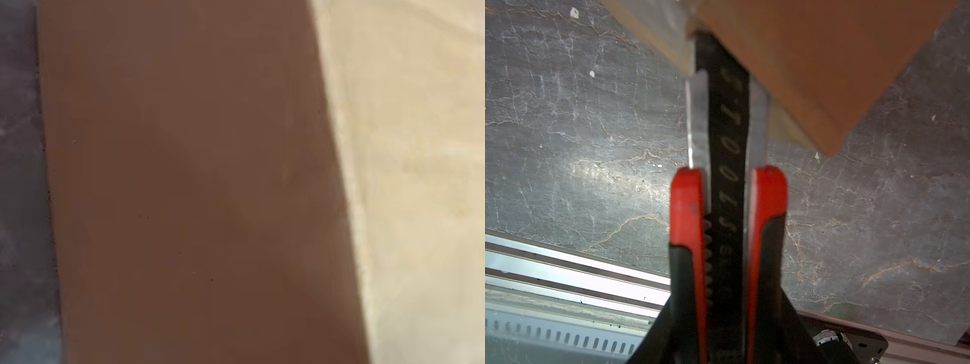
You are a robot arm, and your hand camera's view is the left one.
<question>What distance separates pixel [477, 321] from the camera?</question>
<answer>Somewhere near 2.8in.</answer>
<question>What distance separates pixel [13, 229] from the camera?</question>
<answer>Somewhere near 8.1in.</answer>
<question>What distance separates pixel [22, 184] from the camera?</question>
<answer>Somewhere near 8.3in.</answer>
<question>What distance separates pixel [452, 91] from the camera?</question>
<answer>Somewhere near 3.2in.</answer>
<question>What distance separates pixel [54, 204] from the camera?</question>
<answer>Somewhere near 8.2in.</answer>
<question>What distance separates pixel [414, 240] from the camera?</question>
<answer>Somewhere near 2.7in.</answer>
